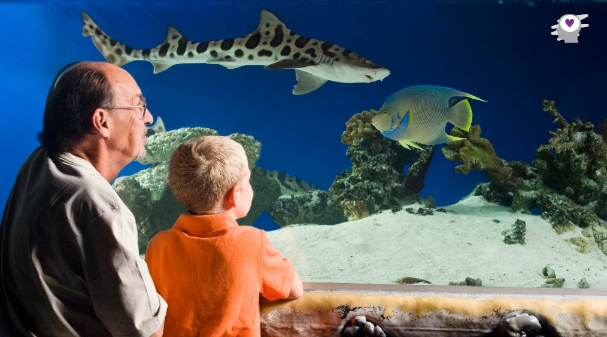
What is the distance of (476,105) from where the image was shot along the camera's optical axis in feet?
8.61

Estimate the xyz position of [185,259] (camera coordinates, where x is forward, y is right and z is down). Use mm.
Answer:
(1335, -406, 314)

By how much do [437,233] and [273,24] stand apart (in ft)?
6.11

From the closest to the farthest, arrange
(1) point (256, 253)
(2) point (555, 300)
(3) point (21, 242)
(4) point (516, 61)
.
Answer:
(3) point (21, 242), (1) point (256, 253), (2) point (555, 300), (4) point (516, 61)

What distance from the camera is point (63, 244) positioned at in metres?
1.09

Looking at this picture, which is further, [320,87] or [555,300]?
[320,87]

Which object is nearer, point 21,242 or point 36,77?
point 21,242

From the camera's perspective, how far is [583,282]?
7.70 feet

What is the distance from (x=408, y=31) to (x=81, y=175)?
7.43 ft

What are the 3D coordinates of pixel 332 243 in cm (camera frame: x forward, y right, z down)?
(273, 21, 53)

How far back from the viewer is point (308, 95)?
2.72 metres

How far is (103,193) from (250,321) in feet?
2.18

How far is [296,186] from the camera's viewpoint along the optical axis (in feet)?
9.22

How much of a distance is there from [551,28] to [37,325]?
3.09 meters

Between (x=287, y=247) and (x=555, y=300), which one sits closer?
(x=555, y=300)

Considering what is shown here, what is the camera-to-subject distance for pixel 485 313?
1.59m

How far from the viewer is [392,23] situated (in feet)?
8.69

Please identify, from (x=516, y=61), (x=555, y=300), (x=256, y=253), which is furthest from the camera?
(x=516, y=61)

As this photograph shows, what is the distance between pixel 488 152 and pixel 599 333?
146 cm

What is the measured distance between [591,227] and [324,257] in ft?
6.43

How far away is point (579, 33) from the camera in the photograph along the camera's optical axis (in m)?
2.56

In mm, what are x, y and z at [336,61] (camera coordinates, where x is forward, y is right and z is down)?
(2617, 226, -723)

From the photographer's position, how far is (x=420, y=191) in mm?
2898
